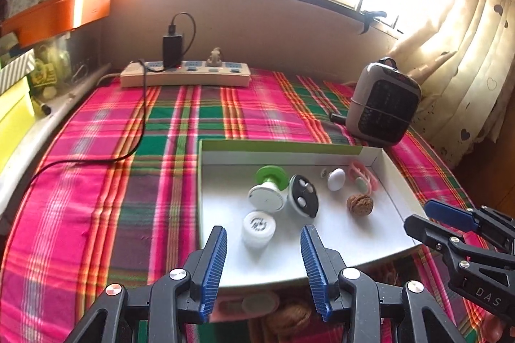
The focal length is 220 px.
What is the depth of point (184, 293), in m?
0.071
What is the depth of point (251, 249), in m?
0.178
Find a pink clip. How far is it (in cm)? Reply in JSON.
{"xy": [368, 184], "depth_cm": 24.4}
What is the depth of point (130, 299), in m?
0.064
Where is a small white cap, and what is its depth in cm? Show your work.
Pixel: (258, 229)
Edges: (251, 247), (263, 212)
Size in the image = sqrt((263 - 251)**2 + (247 - 212)**2) = 37 px
True size ~ 3.1 cm
Distance = focal length * true size / size in the image = 220 * 3.1 / 37 = 18.4 cm
